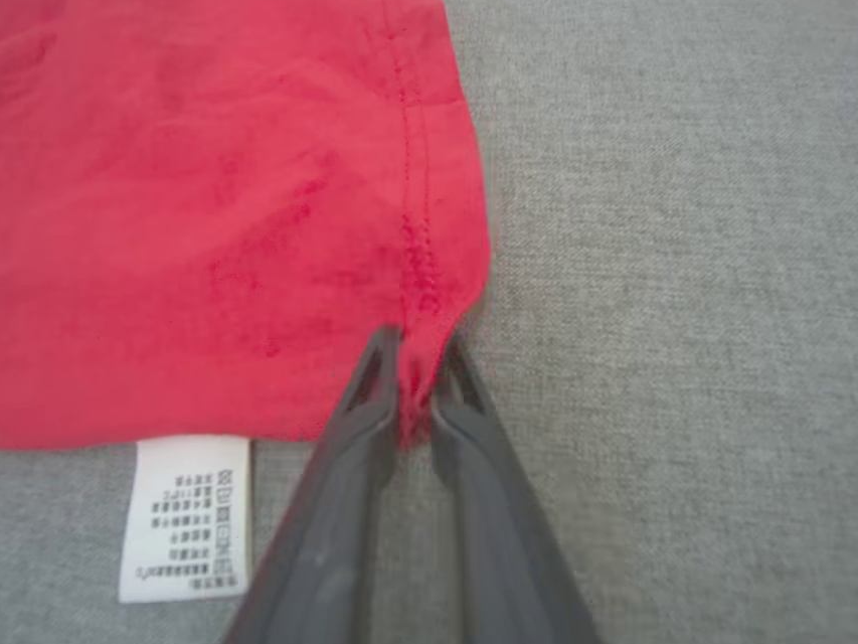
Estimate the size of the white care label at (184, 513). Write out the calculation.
Physical size: about 3.1 cm
Endpoints: (184, 438), (185, 600)
Size in the image = sqrt((185 - 184)^2 + (600 - 438)^2) = 162 px
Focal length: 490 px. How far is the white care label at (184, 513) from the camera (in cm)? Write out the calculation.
Distance from the camera = focal length * physical size / size in the image = 490 * 3.1 / 162 = 9.4 cm
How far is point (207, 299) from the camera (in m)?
0.115
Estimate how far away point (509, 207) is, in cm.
12.1
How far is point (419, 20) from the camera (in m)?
0.152
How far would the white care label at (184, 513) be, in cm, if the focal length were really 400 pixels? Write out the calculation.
Distance from the camera = focal length * physical size / size in the image = 400 * 3.1 / 162 = 7.7 cm
